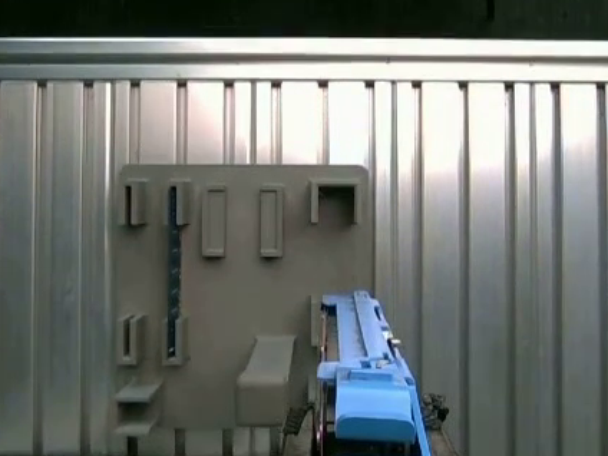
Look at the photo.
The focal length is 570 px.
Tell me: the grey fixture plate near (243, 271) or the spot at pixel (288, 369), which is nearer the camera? the spot at pixel (288, 369)
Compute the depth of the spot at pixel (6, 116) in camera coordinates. 18.8 inches
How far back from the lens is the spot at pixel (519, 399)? 18.8 inches
